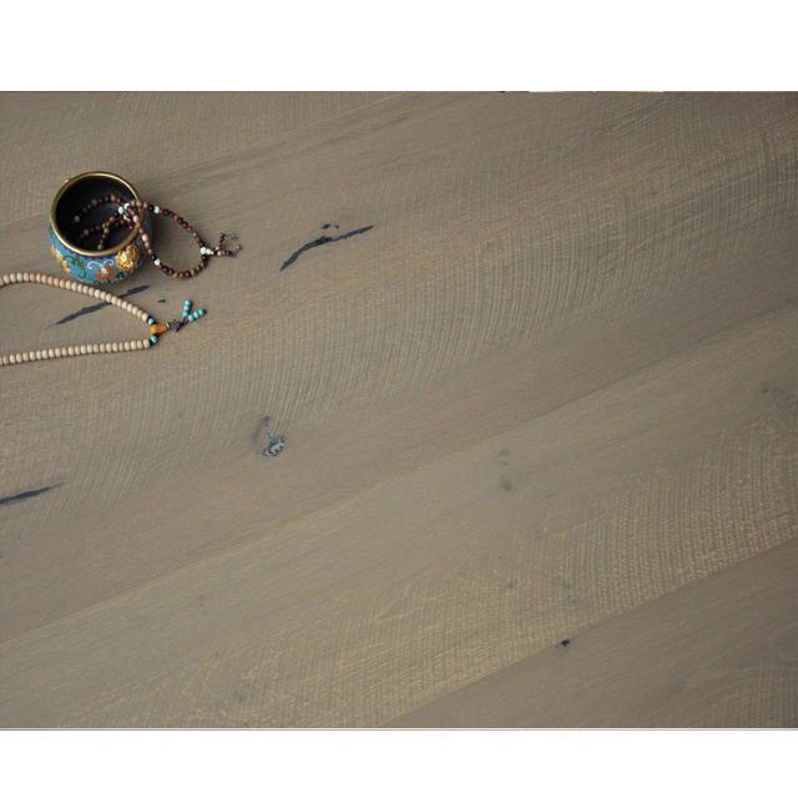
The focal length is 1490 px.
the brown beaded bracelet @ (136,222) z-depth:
61 inches
